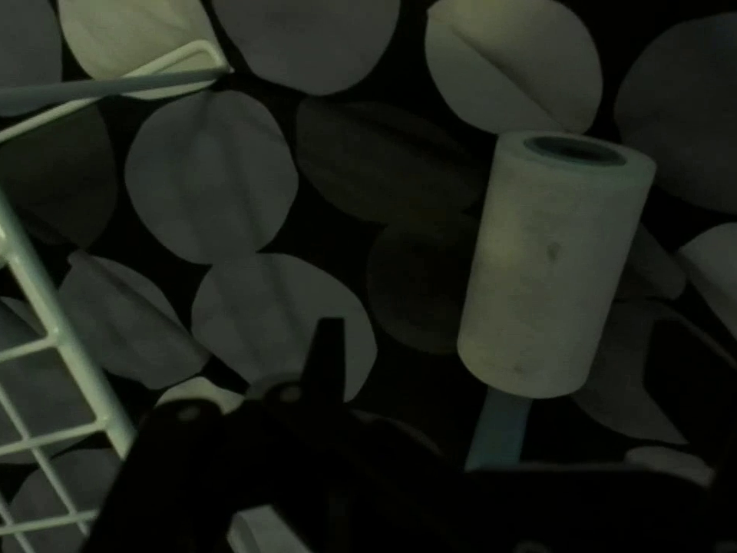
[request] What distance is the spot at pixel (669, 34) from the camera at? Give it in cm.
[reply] Close to 20.9 cm.
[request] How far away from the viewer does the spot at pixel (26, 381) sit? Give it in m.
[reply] Estimated at 0.380 m.
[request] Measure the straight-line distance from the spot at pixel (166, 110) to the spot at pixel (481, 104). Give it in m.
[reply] roughly 0.164 m
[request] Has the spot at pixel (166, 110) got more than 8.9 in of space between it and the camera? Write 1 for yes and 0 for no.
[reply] 1
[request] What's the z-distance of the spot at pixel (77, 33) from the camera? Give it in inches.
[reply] Depth: 12.3 in.
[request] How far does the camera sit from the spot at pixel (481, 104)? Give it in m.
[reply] It's 0.245 m away.
